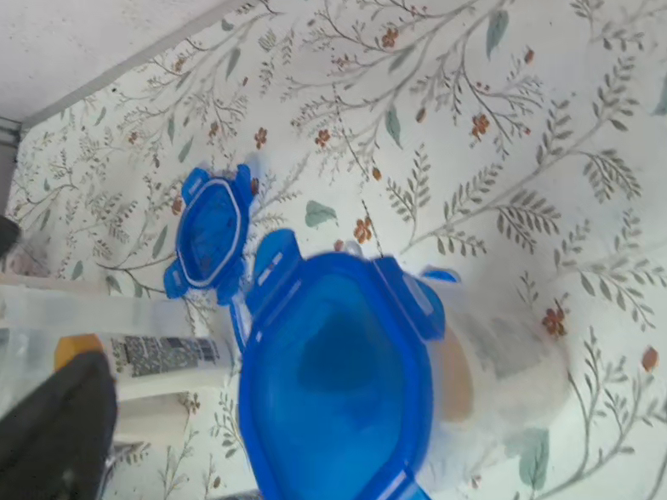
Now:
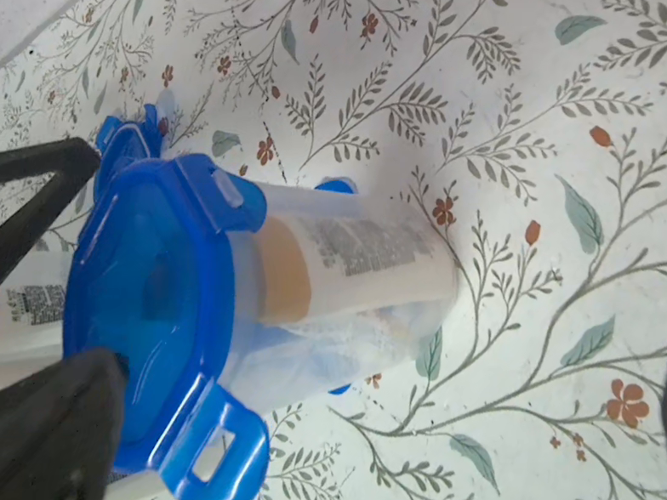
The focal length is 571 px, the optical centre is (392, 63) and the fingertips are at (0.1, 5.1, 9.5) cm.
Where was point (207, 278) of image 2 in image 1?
[410, 381]
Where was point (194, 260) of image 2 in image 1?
[396, 362]
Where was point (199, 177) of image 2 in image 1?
[394, 281]
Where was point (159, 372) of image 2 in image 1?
[347, 459]
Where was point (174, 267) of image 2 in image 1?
[364, 361]
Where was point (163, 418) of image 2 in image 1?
out of view
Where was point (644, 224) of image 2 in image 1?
out of view
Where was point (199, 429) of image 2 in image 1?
out of view
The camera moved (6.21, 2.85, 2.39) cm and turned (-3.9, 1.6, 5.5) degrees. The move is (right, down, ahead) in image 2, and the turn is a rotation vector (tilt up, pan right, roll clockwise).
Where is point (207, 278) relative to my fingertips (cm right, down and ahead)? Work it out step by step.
Match in image 1: (410, 381)
Lens distortion: small
With the camera's turn undone = (410, 381) rotated by (3.9, -1.6, -5.5) degrees = (421, 329)
Disparity in x = 421 - 207 = 214 px
Pixels from centre = 421 - 392 = 29 px
Depth = (focal length * move right - pixels from centre * move ahead) / disparity = (571 * 6.21 - 29 * 2.39) / 214 = (3545.91 - 69.31) / 214 = 3476.6 / 214 = 16.2 cm
Right of the camera ~ -5.3 cm
Down from the camera ~ 5.7 cm
From the fingertips = (right, down, depth) - fingertips = (-5.3, 5.7, 16.2) - (0.1, 5.1, 9.5) = (-5.4, 0.6, 6.7) cm
Between the fingers? no
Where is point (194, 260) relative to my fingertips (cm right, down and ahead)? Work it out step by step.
Match in image 1: (396, 362)
Lens distortion: small
With the camera's turn undone = (396, 362) rotated by (3.9, -1.6, -5.5) degrees = (406, 313)
Disparity in x = 406 - 194 = 212 px
Pixels from centre = 406 - 392 = 14 px
Depth = (focal length * move right - pixels from centre * move ahead) / disparity = (571 * 6.21 - 14 * 2.39) / 212 = (3545.91 - 33.46) / 212 = 3512.45 / 212 = 16.6 cm
Right of the camera ~ -5.8 cm
Down from the camera ~ 5.4 cm
From the fingertips = (right, down, depth) - fingertips = (-5.8, 5.4, 16.6) - (0.1, 5.1, 9.5) = (-5.9, 0.3, 7.1) cm
Between the fingers? no
